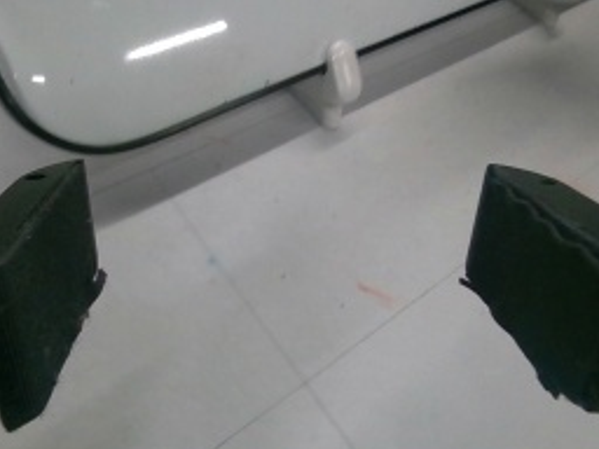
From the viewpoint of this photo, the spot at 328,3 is 18.8 centimeters away.
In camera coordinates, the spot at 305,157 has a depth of 20.4 centimeters.
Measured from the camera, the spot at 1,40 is 12.4 centimeters away.
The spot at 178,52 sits 15.6 centimeters from the camera.
